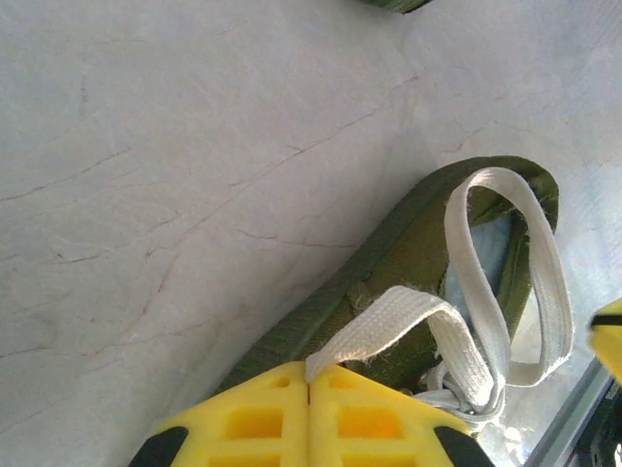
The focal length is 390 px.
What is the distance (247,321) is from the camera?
150mm

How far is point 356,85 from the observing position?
0.624ft

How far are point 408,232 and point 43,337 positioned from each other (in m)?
0.127

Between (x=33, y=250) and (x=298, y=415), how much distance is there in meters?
0.090

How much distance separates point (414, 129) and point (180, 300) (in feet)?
0.505

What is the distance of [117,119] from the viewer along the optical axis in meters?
0.124

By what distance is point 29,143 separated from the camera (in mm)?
109

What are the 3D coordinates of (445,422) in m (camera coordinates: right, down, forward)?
(0.022, 0.032, 0.065)

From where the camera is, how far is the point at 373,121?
19.7 centimetres

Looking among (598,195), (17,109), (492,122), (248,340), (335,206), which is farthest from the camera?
(598,195)

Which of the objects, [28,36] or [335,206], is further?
[335,206]

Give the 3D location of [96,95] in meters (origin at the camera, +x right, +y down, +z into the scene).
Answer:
(-0.066, -0.042, 0.120)

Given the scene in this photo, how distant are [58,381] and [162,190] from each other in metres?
0.065

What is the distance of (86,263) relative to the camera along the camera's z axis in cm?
11.7

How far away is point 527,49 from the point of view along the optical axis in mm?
312

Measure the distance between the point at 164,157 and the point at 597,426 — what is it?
44.8cm

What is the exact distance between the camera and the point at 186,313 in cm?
13.5

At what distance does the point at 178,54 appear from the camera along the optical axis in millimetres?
137

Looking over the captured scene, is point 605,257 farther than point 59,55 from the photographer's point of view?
Yes

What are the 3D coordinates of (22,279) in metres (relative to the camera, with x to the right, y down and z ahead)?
(-0.080, 0.013, 0.107)

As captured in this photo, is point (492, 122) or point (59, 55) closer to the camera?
point (59, 55)

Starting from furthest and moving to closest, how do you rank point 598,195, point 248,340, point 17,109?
point 598,195 > point 248,340 > point 17,109
